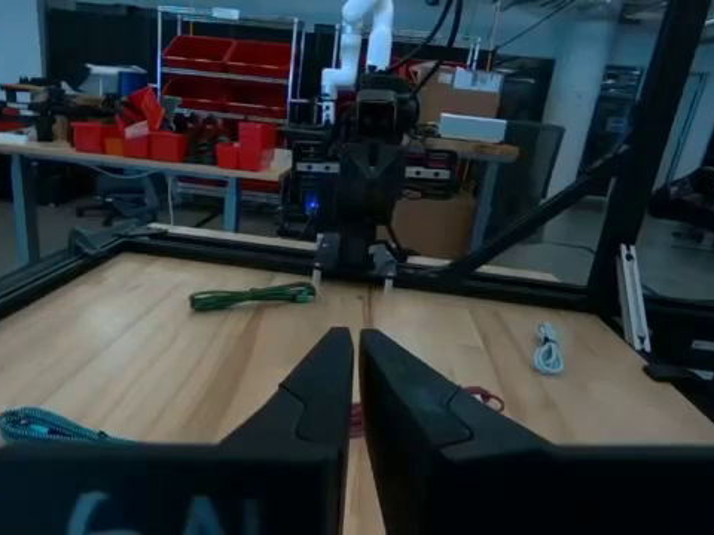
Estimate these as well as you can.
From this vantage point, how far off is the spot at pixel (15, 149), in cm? 209 cm
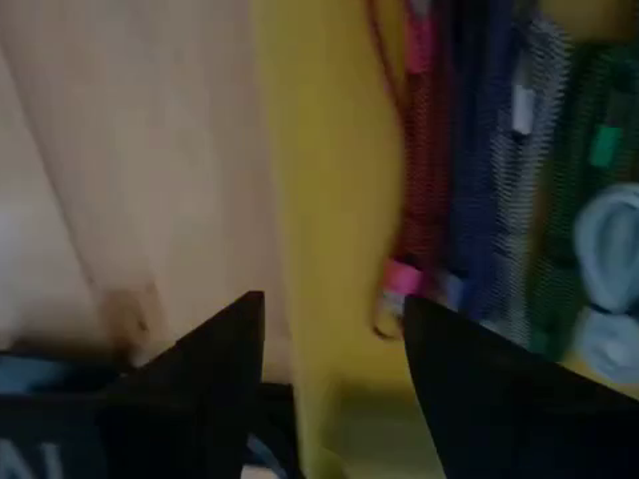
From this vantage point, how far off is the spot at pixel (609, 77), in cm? 15 cm
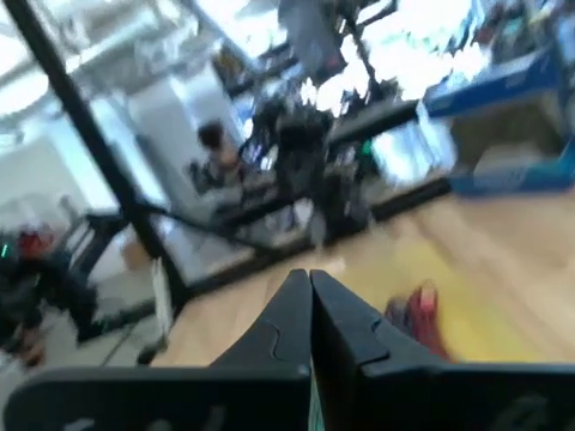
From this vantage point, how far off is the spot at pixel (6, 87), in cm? 413 cm
